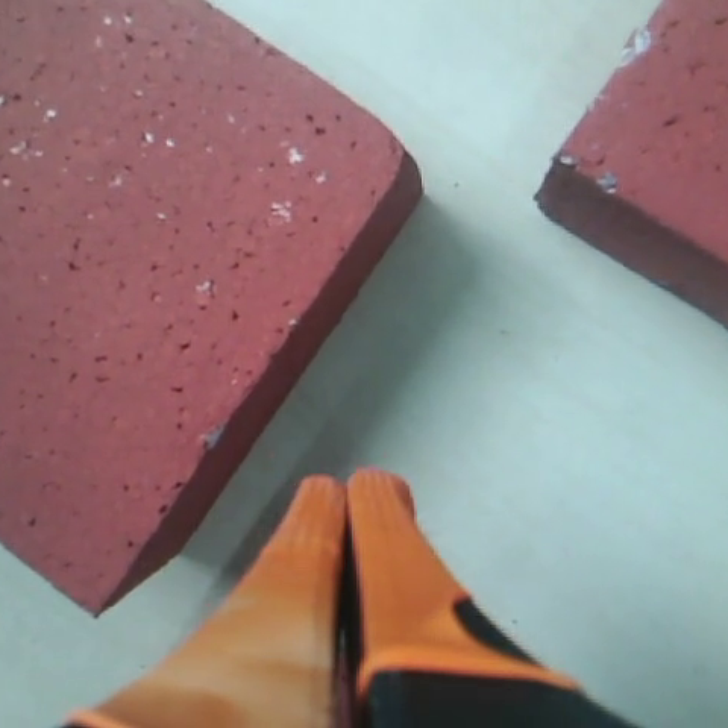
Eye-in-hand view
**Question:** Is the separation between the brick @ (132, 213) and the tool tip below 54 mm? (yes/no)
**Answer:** No

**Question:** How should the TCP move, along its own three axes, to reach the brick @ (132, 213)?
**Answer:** Left by 47 mm, up by 39 mm and forward by 61 mm

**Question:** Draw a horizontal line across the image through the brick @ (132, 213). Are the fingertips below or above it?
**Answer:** Below

